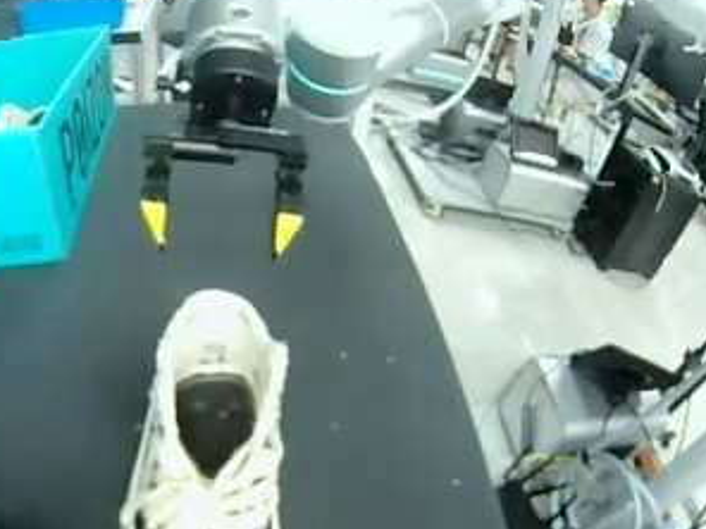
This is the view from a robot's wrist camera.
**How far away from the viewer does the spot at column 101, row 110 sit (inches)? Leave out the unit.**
23.8

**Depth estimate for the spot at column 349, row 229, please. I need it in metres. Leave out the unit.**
0.595

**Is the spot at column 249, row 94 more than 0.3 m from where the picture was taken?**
yep

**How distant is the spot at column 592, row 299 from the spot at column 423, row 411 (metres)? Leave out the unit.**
1.939

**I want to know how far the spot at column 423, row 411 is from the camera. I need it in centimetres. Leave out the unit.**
41.9

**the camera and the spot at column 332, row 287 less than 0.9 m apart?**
yep

